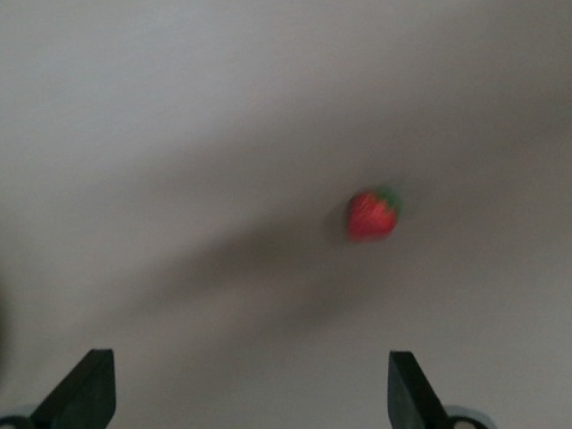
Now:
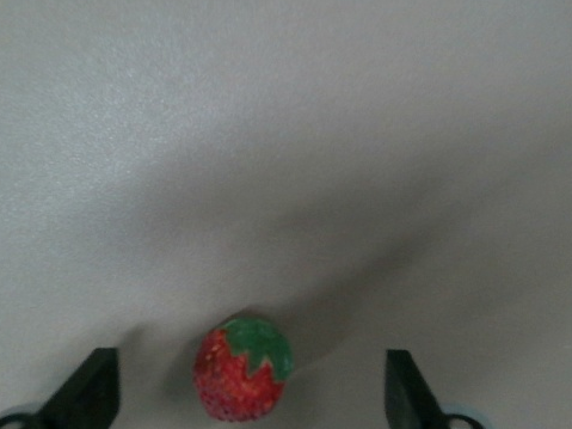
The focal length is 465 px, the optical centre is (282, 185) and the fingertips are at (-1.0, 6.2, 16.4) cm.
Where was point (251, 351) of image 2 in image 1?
[388, 199]
